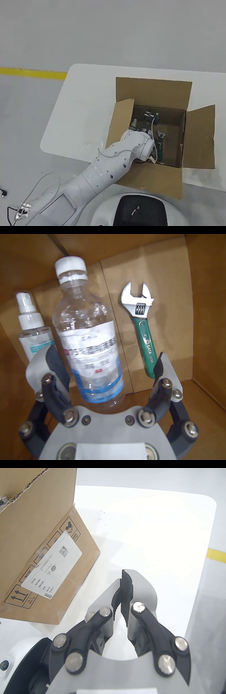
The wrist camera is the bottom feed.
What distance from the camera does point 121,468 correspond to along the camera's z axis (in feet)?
5.629

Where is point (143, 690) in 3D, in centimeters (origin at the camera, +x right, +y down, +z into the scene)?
(1.2, 4.5, 4.7)

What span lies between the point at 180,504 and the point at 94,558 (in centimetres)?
33.5

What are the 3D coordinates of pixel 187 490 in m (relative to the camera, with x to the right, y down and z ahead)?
(0.838, -1.024, 1.252)

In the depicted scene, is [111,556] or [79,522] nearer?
[79,522]

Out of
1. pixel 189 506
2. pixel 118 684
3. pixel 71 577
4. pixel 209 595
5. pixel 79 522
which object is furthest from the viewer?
pixel 209 595

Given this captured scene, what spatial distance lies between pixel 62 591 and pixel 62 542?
0.380ft

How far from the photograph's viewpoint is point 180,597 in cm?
26.7

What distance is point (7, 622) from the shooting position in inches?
17.66

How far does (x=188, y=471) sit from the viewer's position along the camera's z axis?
4.502ft

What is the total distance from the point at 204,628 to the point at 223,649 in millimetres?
158

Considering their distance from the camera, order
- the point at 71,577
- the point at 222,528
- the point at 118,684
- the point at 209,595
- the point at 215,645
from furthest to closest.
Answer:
the point at 222,528, the point at 209,595, the point at 215,645, the point at 71,577, the point at 118,684

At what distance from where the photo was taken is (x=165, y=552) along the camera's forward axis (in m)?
0.321

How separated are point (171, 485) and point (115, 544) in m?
1.575

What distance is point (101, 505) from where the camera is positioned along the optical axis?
47.7 centimetres

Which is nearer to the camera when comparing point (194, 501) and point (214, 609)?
point (194, 501)

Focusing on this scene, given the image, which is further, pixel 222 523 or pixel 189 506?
pixel 222 523

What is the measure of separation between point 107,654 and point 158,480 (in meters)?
1.921

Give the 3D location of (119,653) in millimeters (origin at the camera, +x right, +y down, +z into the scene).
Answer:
(12, 153, 255)

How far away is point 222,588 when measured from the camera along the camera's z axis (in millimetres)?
800

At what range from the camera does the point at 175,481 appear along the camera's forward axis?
1.353m

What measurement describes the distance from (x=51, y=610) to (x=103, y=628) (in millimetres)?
249

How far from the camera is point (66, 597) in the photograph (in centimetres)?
32.0
